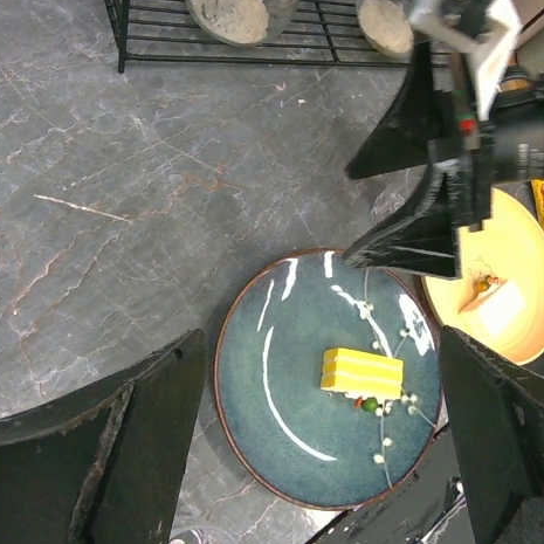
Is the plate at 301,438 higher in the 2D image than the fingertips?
no
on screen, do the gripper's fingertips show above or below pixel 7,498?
above
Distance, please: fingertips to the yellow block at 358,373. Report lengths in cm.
23.7 cm
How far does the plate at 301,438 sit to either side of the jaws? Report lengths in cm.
left by 1.9 cm
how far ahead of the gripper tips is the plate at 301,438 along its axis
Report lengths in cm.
5.9 cm
